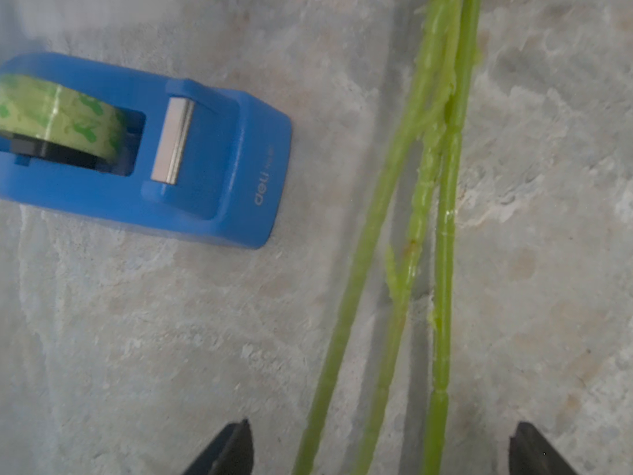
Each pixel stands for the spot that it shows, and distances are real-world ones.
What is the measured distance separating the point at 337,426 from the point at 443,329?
0.048 m

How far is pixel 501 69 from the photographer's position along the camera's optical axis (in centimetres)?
11.6

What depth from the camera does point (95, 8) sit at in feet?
0.781

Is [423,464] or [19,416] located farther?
[19,416]

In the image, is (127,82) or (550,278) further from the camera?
(127,82)

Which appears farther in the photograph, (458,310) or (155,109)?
(155,109)

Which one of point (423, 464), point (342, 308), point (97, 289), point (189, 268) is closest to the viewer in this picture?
point (423, 464)

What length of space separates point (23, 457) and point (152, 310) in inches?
3.93

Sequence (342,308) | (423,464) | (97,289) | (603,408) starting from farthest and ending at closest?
(97,289) → (342,308) → (423,464) → (603,408)

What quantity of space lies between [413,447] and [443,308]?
0.040 metres

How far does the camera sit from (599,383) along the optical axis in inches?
3.70

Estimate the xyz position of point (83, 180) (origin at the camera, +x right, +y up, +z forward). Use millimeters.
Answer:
(-79, 19, 150)

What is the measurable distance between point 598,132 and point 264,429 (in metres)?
0.143

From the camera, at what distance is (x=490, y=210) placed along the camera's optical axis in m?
0.113

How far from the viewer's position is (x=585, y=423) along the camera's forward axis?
9.5cm

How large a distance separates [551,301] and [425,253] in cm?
3.9

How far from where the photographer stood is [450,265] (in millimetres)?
117

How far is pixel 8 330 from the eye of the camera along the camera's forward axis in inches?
9.28

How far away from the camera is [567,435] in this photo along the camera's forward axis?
9.7 cm

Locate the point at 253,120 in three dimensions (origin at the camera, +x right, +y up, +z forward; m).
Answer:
(-0.021, 0.038, 0.139)

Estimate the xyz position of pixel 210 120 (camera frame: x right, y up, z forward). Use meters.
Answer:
(-0.032, 0.035, 0.130)

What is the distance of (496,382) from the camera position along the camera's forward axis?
0.352 ft

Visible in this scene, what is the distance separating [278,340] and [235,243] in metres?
0.036
